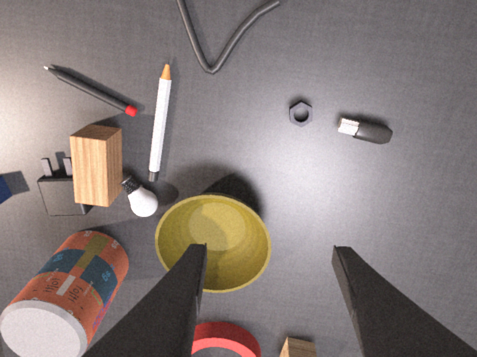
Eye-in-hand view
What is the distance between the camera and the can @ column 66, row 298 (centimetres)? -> 29.2 cm, roughly.
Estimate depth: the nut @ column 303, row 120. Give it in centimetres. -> Looks like 31.0 cm.
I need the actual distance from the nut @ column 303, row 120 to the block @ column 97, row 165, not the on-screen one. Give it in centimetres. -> Around 18.3 cm.
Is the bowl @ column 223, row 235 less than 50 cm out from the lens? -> Yep
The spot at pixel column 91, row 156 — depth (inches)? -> Maybe 11.9 in.
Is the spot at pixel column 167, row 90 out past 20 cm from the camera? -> Yep
